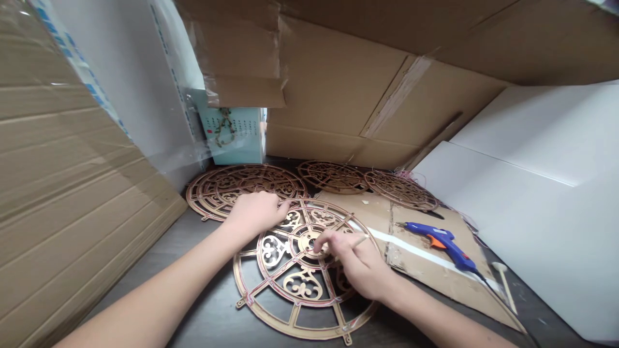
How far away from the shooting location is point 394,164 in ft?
2.205

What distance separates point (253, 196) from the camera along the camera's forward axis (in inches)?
11.25

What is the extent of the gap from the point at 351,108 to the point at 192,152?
447 mm

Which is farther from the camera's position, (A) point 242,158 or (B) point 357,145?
(B) point 357,145

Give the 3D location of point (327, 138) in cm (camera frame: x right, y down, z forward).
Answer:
(7.2, -17.7, 56.3)

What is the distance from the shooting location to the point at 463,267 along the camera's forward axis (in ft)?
0.965

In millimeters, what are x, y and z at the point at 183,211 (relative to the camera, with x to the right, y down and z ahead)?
(-243, 96, 302)

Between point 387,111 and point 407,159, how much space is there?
303 millimetres

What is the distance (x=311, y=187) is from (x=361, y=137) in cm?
31.2

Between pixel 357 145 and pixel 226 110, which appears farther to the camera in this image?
pixel 357 145

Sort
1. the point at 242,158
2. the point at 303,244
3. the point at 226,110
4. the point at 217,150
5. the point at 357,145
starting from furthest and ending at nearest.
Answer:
1. the point at 357,145
2. the point at 242,158
3. the point at 217,150
4. the point at 226,110
5. the point at 303,244

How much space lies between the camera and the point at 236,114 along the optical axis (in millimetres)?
385

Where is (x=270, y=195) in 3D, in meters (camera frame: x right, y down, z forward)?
(-0.071, 0.054, 0.296)

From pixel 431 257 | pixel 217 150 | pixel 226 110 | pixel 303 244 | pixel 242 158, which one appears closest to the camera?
pixel 303 244

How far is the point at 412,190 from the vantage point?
0.558 meters

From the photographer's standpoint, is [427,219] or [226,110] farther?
[427,219]

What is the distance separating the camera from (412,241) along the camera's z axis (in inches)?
13.42

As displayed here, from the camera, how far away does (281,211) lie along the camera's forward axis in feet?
0.979

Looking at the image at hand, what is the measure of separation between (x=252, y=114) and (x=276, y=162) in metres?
0.216

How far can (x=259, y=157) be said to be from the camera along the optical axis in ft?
1.614

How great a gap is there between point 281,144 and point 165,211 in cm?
41.9

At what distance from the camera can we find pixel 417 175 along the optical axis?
655 mm

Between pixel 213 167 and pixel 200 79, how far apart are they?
0.977 ft
